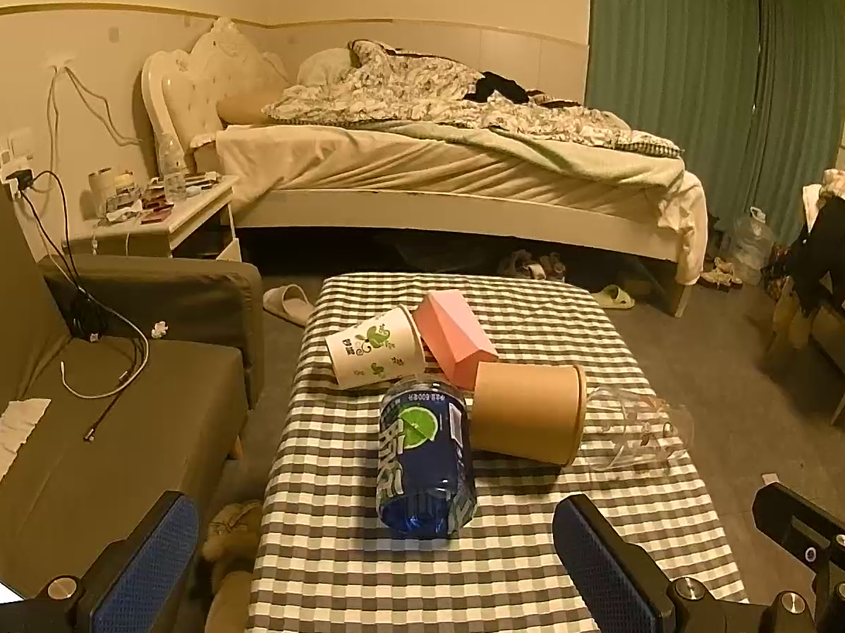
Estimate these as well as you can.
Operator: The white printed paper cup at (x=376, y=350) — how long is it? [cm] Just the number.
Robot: 8
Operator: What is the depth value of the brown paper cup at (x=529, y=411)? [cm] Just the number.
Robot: 31
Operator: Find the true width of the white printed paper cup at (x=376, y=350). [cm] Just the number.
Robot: 6
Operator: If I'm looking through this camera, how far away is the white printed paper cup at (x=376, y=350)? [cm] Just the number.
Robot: 39
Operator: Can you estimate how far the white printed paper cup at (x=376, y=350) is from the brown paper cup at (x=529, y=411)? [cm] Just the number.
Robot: 15
